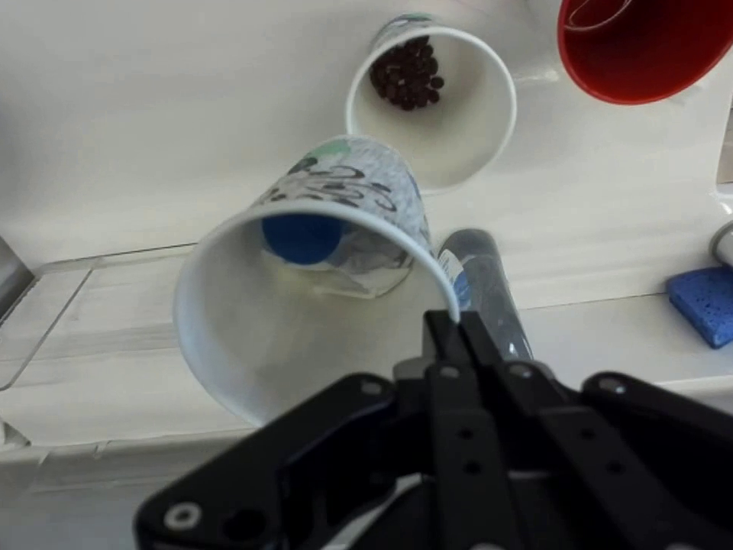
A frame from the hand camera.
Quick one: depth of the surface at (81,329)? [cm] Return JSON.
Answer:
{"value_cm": 41.1}
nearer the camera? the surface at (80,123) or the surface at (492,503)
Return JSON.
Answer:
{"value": "surface at (492,503)"}
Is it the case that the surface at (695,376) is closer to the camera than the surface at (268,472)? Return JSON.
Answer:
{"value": false}
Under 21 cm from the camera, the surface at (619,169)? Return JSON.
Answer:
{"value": false}
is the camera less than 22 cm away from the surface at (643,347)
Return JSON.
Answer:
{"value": false}
